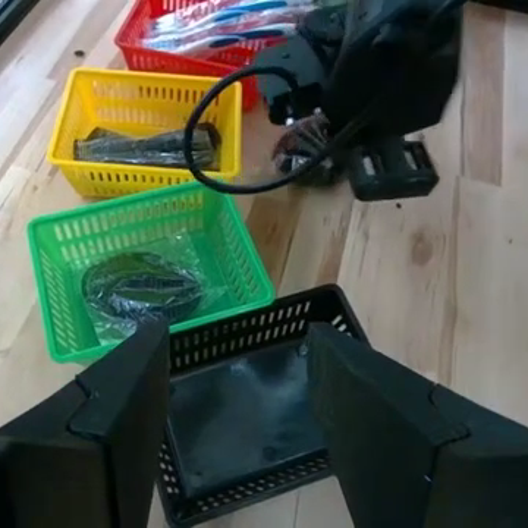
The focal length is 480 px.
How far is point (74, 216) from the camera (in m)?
0.347
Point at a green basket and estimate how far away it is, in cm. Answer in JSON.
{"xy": [100, 229], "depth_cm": 36.4}
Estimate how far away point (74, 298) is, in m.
0.371
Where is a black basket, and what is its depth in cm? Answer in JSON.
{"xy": [244, 452], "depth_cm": 32.4}
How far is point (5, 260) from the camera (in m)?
0.388
